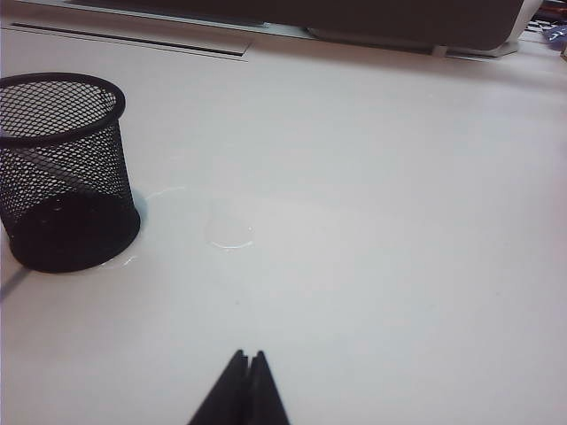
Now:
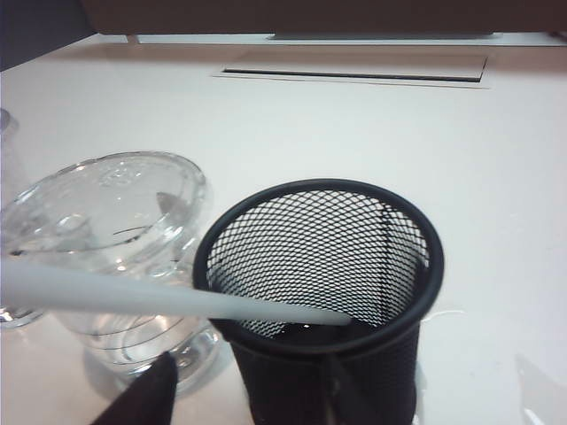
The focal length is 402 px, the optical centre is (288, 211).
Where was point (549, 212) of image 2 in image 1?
[259, 136]
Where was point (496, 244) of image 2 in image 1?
[219, 153]
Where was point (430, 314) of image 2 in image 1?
[161, 191]
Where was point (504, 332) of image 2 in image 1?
[207, 197]
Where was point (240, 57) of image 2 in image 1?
[32, 14]
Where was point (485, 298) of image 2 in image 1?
[201, 181]
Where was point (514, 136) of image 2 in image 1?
[253, 93]
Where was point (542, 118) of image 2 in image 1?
[276, 83]
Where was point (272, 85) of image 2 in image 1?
[62, 40]
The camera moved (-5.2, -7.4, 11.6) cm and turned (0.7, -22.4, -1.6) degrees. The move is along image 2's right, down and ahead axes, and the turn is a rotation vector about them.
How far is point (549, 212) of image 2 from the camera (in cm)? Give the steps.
In image 1: (259, 136)
Lens distortion: small
With the camera's turn undone = (259, 136) rotated by (-0.7, 22.4, 1.6) degrees = (423, 139)
Disparity in x = 423 − 549 = -126 px
Pixels from centre = 423 − 288 = 135 px
Depth = (focal length × move right − pixels from centre × move ahead) / disparity = (402 × (-5.2) − 135 × 11.6) / (-126) = (-2090.4 − 1566) / (-126) = -3656.4 / (-126) = 29.0 cm
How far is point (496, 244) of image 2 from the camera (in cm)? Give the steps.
In image 1: (219, 153)
Lens distortion: small
With the camera's turn undone = (219, 153) rotated by (-0.7, 22.4, 1.6) degrees = (380, 158)
Disparity in x = 380 − 496 = -116 px
Pixels from centre = 380 − 288 = 92 px
Depth = (focal length × move right − pixels from centre × move ahead) / disparity = (402 × (-5.2) − 92 × 11.6) / (-116) = (-2090.4 − 1067.2) / (-116) = -3157.6 / (-116) = 27.2 cm
